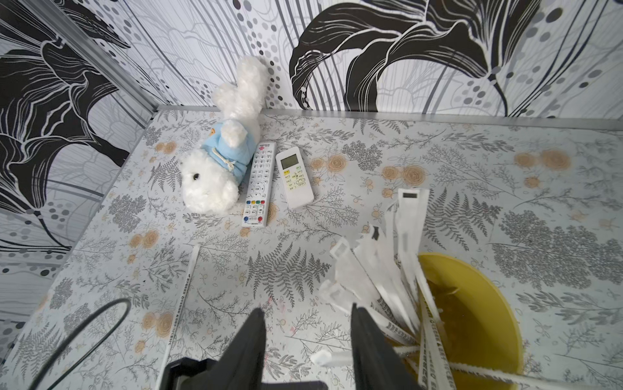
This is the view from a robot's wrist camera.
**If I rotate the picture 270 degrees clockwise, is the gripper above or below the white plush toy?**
above

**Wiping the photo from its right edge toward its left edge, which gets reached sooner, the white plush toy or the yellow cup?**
the yellow cup

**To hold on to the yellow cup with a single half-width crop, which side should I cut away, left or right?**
left

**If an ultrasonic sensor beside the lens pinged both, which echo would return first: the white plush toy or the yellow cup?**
the yellow cup

